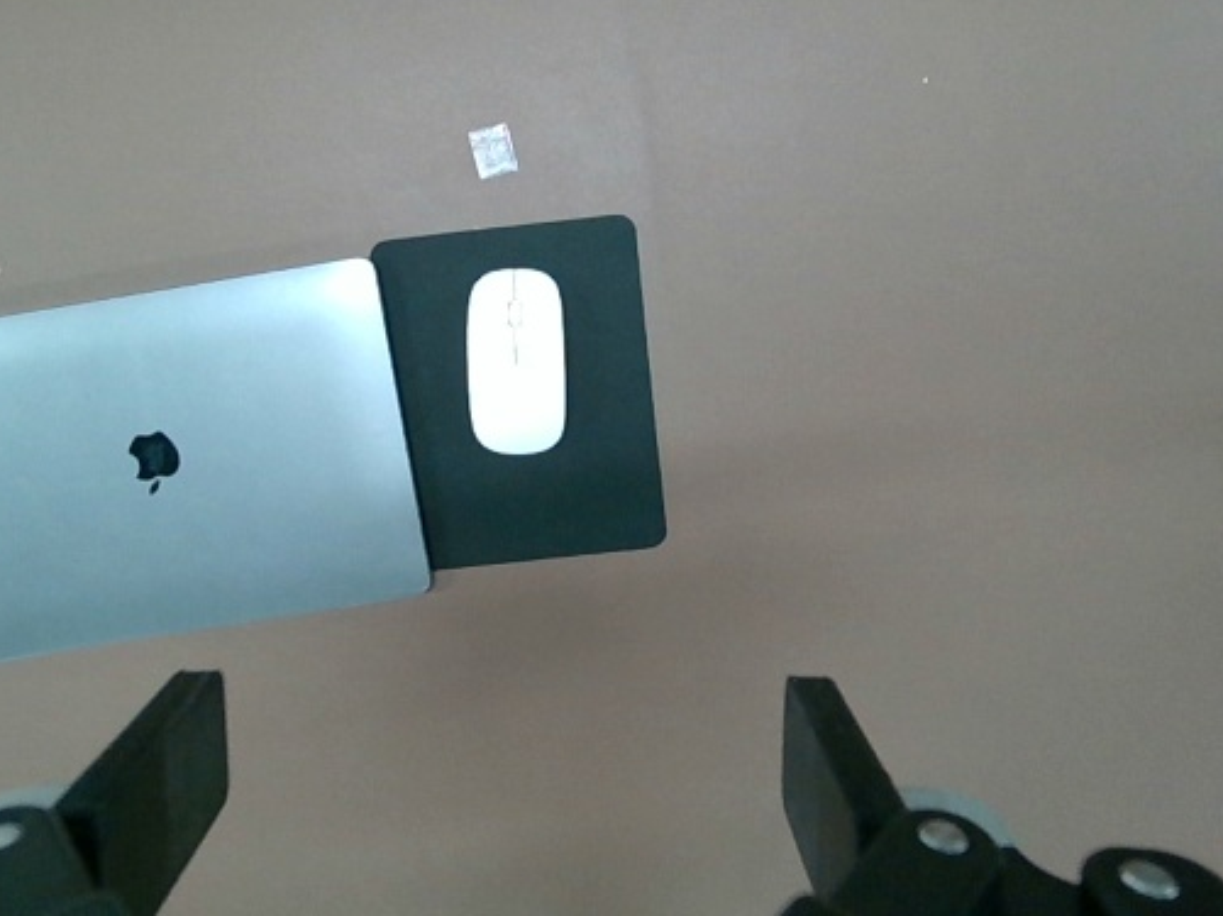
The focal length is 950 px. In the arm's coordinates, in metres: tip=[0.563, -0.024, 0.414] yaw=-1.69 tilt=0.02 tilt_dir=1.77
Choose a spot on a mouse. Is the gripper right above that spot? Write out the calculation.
Mouse: pixel (513, 304)
Spot straight below the gripper: (563, 377)
Error right in the image ≈ -0.030 m
Error up in the image ≈ 0.046 m
Image right, in the arm's axes = (cos(yaw), sin(yaw)) = (cos(-1.69), sin(-1.69)) = (-0.119, -0.993)
Image up, in the arm's axes = (-sin(yaw), cos(yaw)) = (0.993, -0.119)
Move = error right * image right + error up * image up = -0.030 * (-0.119, -0.993) + 0.046 * (0.993, -0.119) = (0.049, 0.024) m
Target = tip + move = (0.563, -0.024) + (0.049, 0.024) = (0.612, 0.000) m
Distance to move = sqrt(0.049^2 + 0.024^2) = 0.055 m
Lined up (within 0.02 m)? 0.055 >= 0.02, so no
